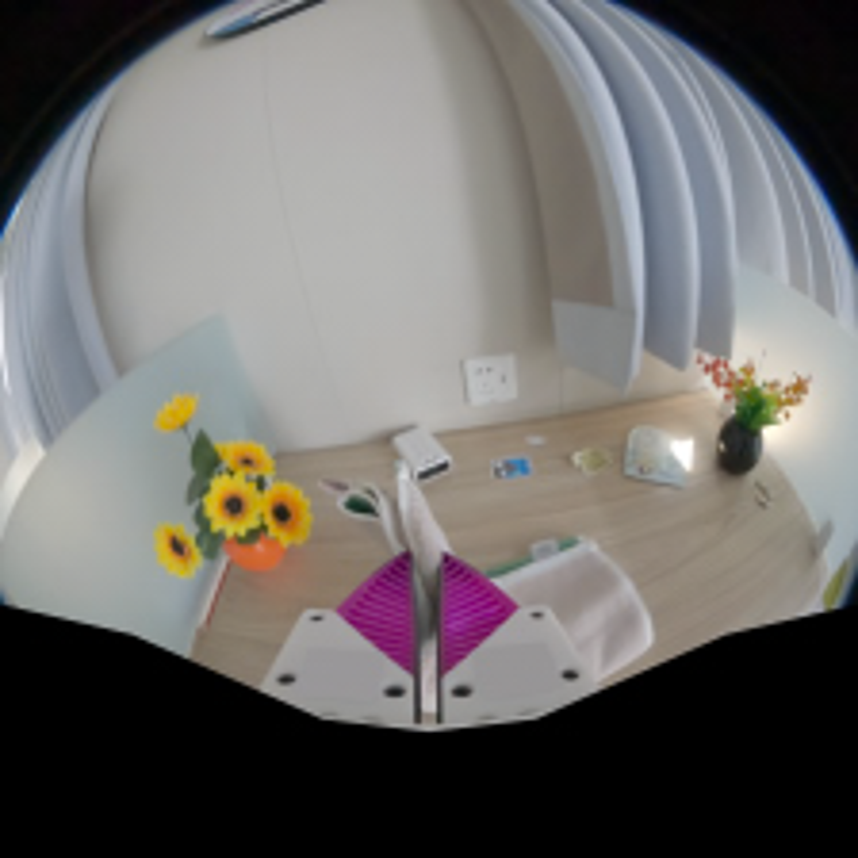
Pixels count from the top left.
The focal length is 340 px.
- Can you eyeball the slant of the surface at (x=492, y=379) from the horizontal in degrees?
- 90 degrees
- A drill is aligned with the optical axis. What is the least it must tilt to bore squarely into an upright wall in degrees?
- 34 degrees
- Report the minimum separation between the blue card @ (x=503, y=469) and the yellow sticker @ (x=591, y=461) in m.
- 0.072 metres
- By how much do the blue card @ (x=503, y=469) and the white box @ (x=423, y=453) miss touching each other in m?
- 0.065 metres
